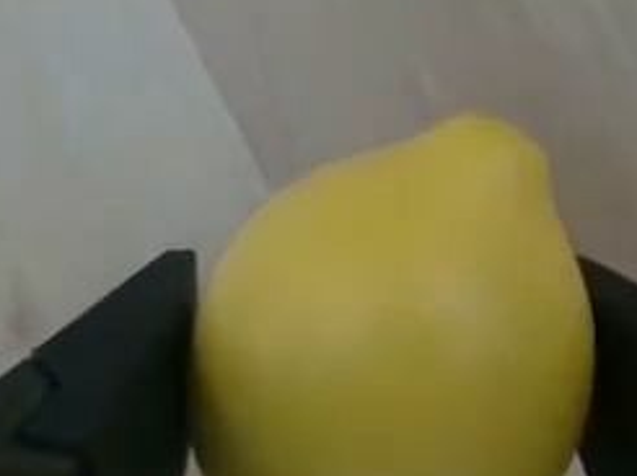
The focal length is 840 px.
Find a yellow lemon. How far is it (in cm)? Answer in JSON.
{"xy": [394, 319], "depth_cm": 7.7}
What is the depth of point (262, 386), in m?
0.079
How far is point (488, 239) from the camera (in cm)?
8.0
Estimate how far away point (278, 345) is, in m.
0.079
